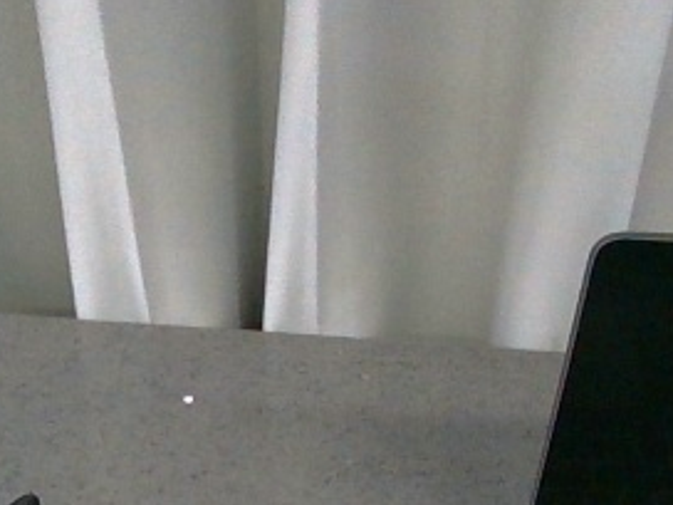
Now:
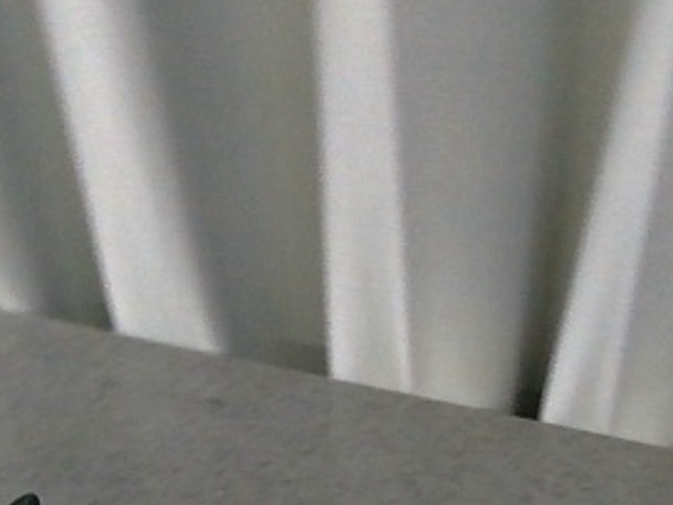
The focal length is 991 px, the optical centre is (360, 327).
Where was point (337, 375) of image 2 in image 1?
[84, 315]
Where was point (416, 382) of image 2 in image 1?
[154, 312]
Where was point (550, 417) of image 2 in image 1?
[269, 325]
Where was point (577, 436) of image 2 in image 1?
[293, 338]
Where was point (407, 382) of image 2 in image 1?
[146, 314]
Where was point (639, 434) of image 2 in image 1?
[342, 330]
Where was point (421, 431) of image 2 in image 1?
[161, 348]
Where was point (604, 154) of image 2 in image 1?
[281, 87]
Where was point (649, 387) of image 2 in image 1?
[344, 284]
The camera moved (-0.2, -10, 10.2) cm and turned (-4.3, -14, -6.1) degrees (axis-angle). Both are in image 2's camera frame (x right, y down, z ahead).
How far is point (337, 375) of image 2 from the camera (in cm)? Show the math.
Same point in image 1: (84, 315)
Lens distortion: small
With the camera's turn undone = (84, 315) rotated by (4.3, 14, 6.1) degrees = (339, 226)
Shift in y = 226 − 375 = -149 px
Pixels from centre = 226 − 327 = -101 px
Depth = (focal length × move down − pixels from centre × move ahead) ÷ shift = (991 × (-10) − (-101) × 10.2) ÷ (-149) = (-9910 − (-1030.2)) ÷ (-149) = -8879.8 ÷ (-149) = 59.6 cm
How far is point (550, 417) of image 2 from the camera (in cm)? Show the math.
Same point in image 1: (269, 325)
Lens distortion: small
With the camera's turn undone = (269, 325) rotated by (4.3, 14, 6.1) degrees = (517, 253)
Shift in y = 253 − 417 = -164 px
Pixels from centre = 253 − 327 = -74 px
Depth = (focal length × move down − pixels from centre × move ahead) ÷ shift = (991 × (-10) − (-74) × 10.2) ÷ (-164) = (-9910 − (-754.8)) ÷ (-164) = -9155.2 ÷ (-164) = 55.8 cm
